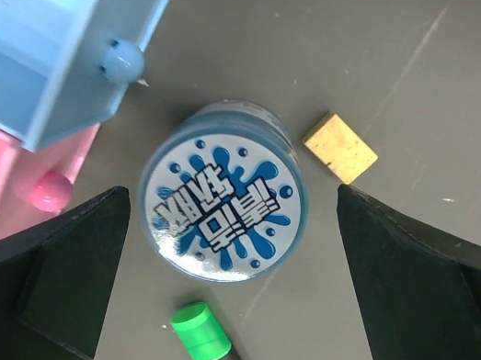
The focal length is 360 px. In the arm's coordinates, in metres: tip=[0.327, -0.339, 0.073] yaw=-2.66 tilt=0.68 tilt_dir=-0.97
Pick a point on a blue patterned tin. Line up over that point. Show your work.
Blue patterned tin: at (223, 202)
Spot straight below the gripper: (231, 194)
Offset right in the picture ≈ -0.002 m
Offset up in the picture ≈ 0.002 m
Picture right, in the arm's axes = (cos(yaw), sin(yaw)) = (cos(-2.66), sin(-2.66)) = (-0.886, -0.463)
Picture up, in the arm's axes = (-sin(yaw), cos(yaw)) = (0.463, -0.886)
Move = offset right * picture right + offset up * picture up = -0.002 * (-0.886, -0.463) + 0.002 * (0.463, -0.886) = (0.003, -0.001) m
New position = tip + move = (0.327, -0.339) + (0.003, -0.001) = (0.330, -0.340) m
Length of the move = sqrt(0.003^2 + (-0.001)^2) = 0.003 m
Lined up before moving (within 0.02 m)? 0.003 < 0.02, so yes
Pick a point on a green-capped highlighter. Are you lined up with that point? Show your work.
Green-capped highlighter: at (204, 340)
Spot straight below the gripper: (231, 194)
Offset right in the picture ≈ -0.022 m
Offset up in the picture ≈ -0.107 m
Picture right, in the arm's axes = (cos(yaw), sin(yaw)) = (cos(-2.66), sin(-2.66)) = (-0.886, -0.463)
Picture up, in the arm's axes = (-sin(yaw), cos(yaw)) = (0.463, -0.886)
Move = offset right * picture right + offset up * picture up = -0.022 * (-0.886, -0.463) + (-0.107) * (0.463, -0.886) = (-0.030, 0.105) m
New position = tip + move = (0.327, -0.339) + (-0.030, 0.105) = (0.297, -0.234) m
Length of the move = sqrt((-0.030)^2 + 0.105^2) = 0.109 m
Lined up (within 0.02 m)? 0.109 >= 0.02, so no
